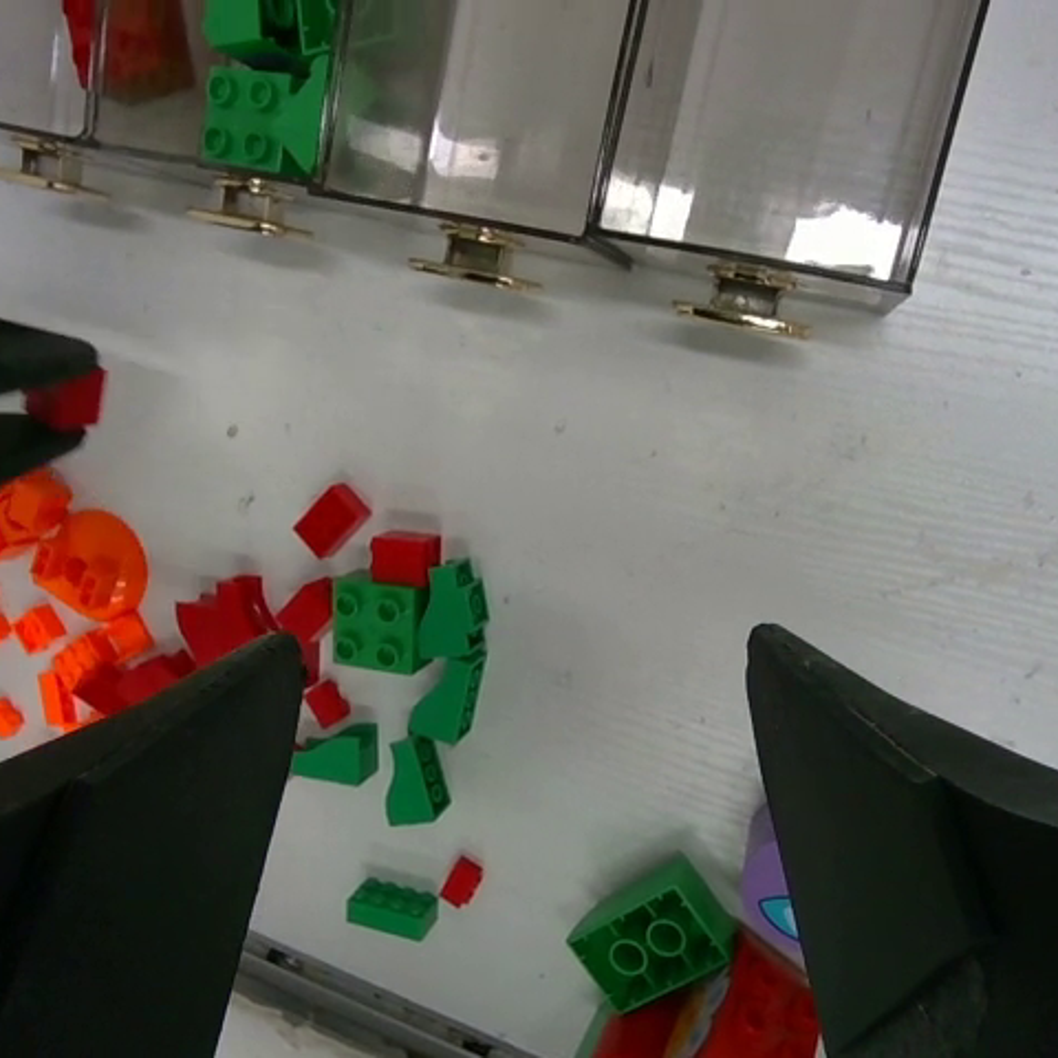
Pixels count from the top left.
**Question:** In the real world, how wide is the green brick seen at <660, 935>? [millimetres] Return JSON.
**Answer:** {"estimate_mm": 36}

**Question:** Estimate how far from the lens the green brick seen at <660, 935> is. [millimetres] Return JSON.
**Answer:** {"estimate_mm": 292}

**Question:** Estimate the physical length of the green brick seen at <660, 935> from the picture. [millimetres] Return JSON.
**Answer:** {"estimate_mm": 51}

